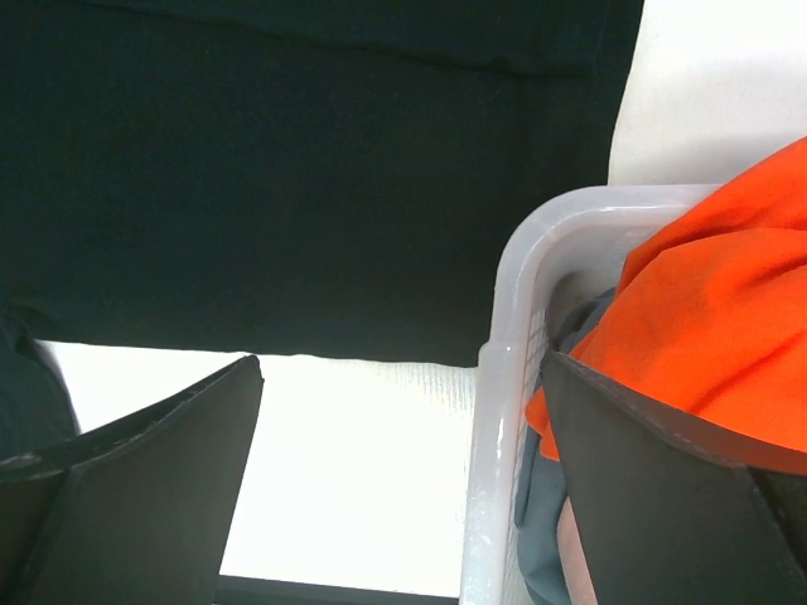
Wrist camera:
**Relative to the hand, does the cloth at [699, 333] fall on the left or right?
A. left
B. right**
B.

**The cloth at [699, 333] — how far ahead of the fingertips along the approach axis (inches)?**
0.3 in

